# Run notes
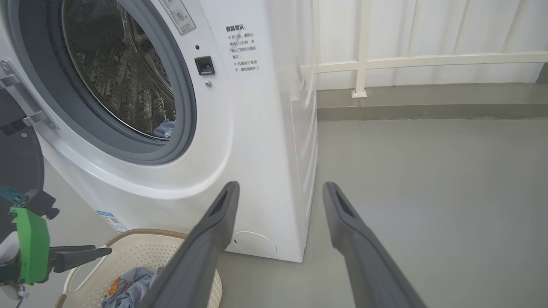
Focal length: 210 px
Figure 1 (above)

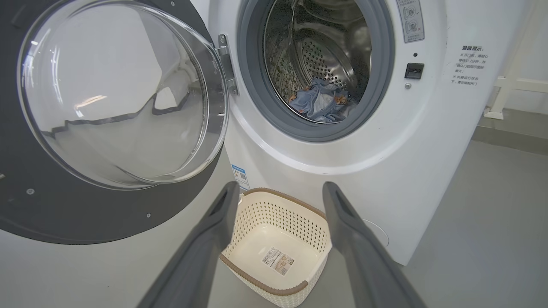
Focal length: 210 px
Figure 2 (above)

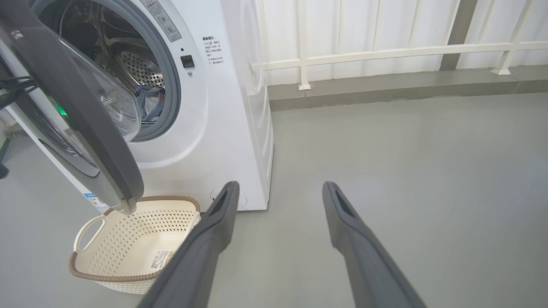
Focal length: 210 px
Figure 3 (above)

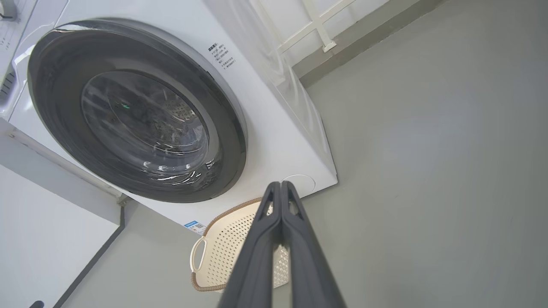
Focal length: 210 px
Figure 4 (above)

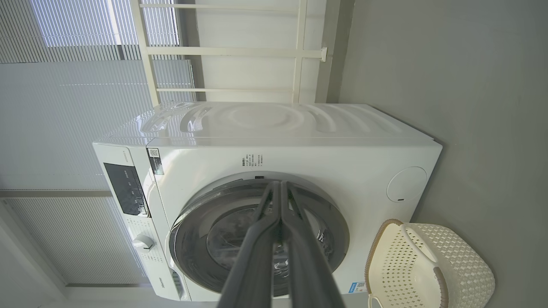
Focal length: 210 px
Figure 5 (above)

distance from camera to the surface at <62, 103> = 110.5cm
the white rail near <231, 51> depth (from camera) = 104.4cm
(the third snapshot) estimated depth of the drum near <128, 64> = 68.3cm
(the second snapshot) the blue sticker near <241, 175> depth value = 70.4cm
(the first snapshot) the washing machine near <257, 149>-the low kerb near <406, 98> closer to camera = The washing machine
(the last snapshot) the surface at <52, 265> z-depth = 163.3cm
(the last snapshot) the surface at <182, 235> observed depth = 46.4cm
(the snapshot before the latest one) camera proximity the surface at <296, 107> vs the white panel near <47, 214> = The surface at <296, 107>
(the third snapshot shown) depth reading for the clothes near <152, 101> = 56.1cm
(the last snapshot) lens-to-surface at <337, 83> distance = 107.0cm
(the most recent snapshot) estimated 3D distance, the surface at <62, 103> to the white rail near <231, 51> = 98.0cm
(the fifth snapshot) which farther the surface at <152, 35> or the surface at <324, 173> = The surface at <152, 35>
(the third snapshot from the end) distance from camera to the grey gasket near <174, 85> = 41.3cm
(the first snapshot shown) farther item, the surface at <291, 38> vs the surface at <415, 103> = The surface at <415, 103>
